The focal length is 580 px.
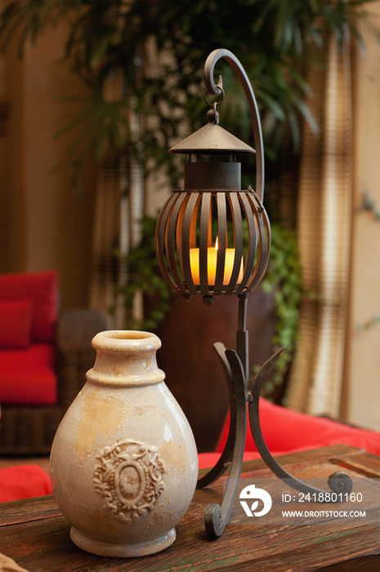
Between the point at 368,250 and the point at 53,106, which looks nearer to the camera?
the point at 368,250

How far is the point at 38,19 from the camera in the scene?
2.90 metres

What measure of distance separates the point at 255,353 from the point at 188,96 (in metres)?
1.26

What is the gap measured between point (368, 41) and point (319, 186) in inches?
27.5

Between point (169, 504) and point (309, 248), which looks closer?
point (169, 504)

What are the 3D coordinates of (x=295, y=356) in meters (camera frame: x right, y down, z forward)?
(0.52, 0.35, 2.85)

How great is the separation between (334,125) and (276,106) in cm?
40

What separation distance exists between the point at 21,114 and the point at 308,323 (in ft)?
9.30

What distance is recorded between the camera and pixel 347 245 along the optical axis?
9.11 ft

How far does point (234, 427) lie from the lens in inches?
40.5

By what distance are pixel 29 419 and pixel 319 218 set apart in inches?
64.3

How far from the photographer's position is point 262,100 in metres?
2.64

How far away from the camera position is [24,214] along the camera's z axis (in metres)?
4.43

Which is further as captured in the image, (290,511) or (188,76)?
(188,76)

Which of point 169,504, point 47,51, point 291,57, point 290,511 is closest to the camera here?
point 169,504

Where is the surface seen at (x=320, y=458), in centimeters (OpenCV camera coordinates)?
(28, 36, 123)

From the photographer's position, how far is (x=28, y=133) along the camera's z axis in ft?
14.2

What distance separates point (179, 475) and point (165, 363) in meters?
1.84

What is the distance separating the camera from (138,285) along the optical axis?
8.91 feet

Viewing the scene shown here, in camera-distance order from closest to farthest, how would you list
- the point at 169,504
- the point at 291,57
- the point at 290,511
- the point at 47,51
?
the point at 169,504 < the point at 290,511 < the point at 291,57 < the point at 47,51

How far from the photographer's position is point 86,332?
268 centimetres

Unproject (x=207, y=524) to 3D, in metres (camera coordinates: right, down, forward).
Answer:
(0.03, 0.35, 0.86)

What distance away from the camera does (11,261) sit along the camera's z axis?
16.4 feet
